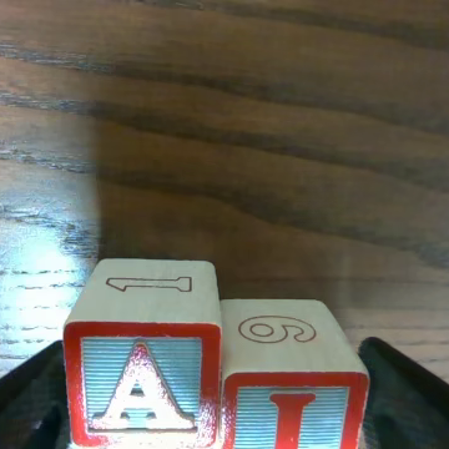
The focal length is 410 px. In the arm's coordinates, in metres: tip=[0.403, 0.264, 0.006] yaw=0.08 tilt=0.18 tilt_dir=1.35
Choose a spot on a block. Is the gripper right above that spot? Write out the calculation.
Block: at (294, 374)
Where the gripper would land: (211, 371)
Gap right in the picture ≈ 0.016 m
Gap up in the picture ≈ 0.009 m
Picture right, in the arm's axes = (cos(yaw), sin(yaw)) = (cos(0.08), sin(0.08)) = (0.997, 0.080)
Picture up, in the arm's axes = (-sin(yaw), cos(yaw)) = (-0.080, 0.997)
Move = gap right * picture right + gap up * picture up = 0.016 * (0.997, 0.080) + 0.009 * (-0.080, 0.997) = (0.015, 0.010) m
New position = tip + move = (0.403, 0.264) + (0.015, 0.010) = (0.418, 0.274) m
Length of the move = sqrt(0.015^2 + 0.010^2) = 0.018 m
Lined up (within 0.02 m)? 0.018 < 0.02, so yes
